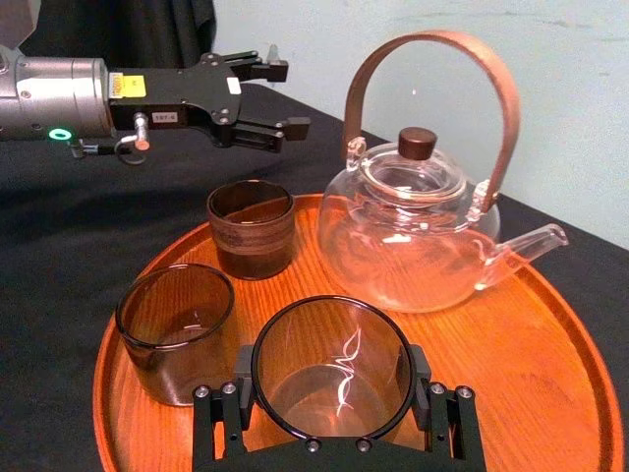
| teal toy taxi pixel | Not in this picture. |
| Euclidean point (358,80)–the tray at pixel (550,374) | 0.244 m. |
